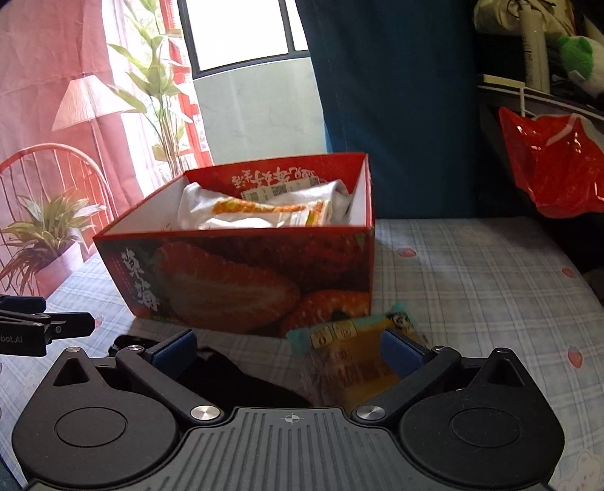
Taking depth into account, what's the distance between the yellow snack packet located at x=351, y=359 and the spot at x=270, y=423? Answer in a sentence. Answer: The vector from the yellow snack packet located at x=351, y=359 to the spot at x=270, y=423 has a length of 15.9 cm.
how far is the spot at x=118, y=314 from the spot at x=315, y=261 in real life
Answer in a sentence. Answer: The estimated distance from the spot at x=118, y=314 to the spot at x=315, y=261 is 31.5 cm.
farther from camera: the yellow snack packet located at x=351, y=359 than the spot at x=270, y=423? Answer: Yes
Is the spot at x=449, y=150 more than 20 cm from where the picture was taken? Answer: Yes
